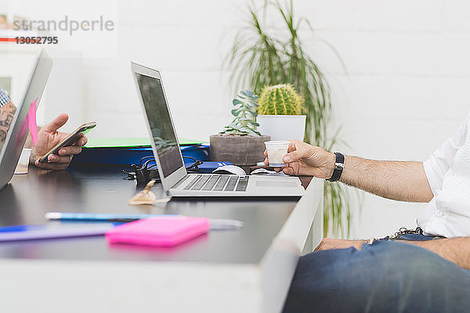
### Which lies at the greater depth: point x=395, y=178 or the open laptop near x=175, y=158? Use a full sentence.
Of point x=395, y=178 and the open laptop near x=175, y=158, the more distant from the viewpoint is point x=395, y=178.

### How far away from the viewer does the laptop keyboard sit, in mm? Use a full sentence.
The laptop keyboard appears at a camera distance of 1035 mm.

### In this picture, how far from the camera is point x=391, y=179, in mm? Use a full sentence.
The camera sees point x=391, y=179 at a depth of 1428 mm.

